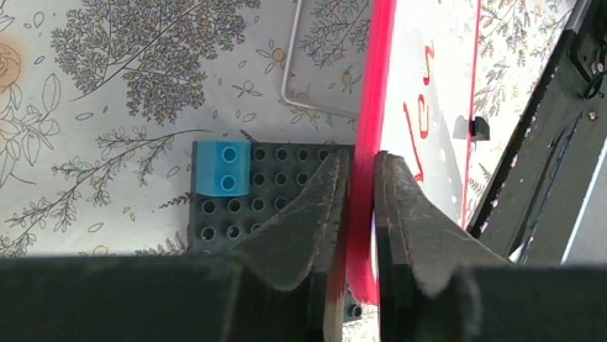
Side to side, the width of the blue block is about 34 mm.
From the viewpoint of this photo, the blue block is 312 mm away.
